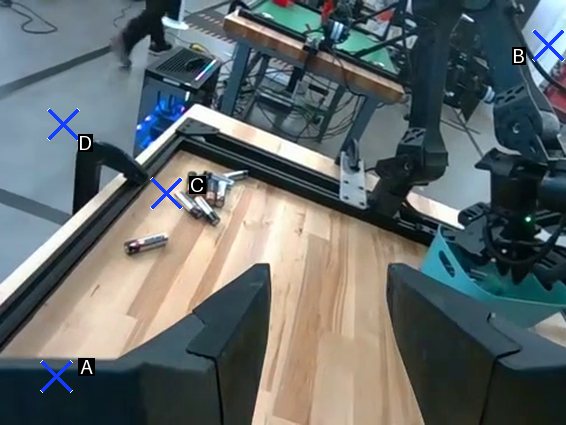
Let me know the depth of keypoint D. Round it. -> 2.05 m from the camera.
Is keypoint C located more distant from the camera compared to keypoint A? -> yep
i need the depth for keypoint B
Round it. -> Close to 4.18 m.
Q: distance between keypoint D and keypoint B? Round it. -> I get 4.90 m.
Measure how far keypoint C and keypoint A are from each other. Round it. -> That's roughly 0.53 m.
